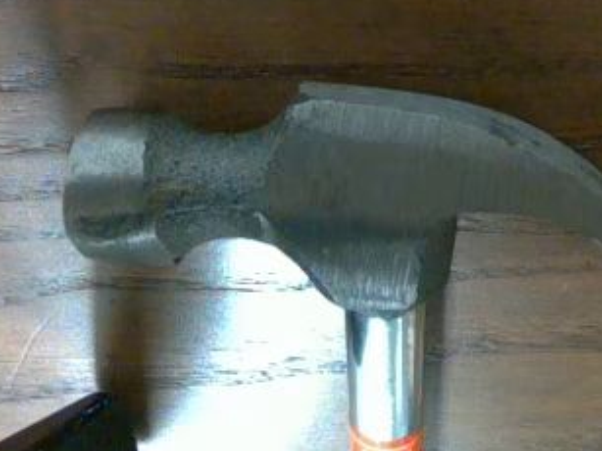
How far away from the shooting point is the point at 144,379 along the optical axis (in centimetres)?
10.0

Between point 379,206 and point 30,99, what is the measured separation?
4.4 centimetres

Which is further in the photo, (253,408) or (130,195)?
(253,408)

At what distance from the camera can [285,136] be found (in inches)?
2.54

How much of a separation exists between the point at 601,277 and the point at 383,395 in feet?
0.11

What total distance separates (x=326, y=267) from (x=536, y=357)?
0.131ft

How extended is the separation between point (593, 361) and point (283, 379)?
0.148 feet

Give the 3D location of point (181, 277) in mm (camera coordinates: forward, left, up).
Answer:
(89, 15, -7)

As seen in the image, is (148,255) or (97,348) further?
(97,348)

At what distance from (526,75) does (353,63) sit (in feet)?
0.06

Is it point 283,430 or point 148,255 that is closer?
point 148,255

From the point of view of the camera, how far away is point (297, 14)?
69mm

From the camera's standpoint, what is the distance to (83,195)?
0.220ft

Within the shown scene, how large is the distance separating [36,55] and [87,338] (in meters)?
0.04

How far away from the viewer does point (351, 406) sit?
82 mm

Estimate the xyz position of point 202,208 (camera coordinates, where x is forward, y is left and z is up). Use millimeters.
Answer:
(66, 9, 2)

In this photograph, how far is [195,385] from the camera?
99 millimetres

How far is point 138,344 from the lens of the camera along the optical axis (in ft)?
0.32

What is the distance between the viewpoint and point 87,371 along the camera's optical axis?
10.1 centimetres

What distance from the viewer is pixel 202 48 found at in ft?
0.24

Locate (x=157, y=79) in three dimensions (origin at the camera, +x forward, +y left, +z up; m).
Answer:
(0.075, 0.016, 0.016)
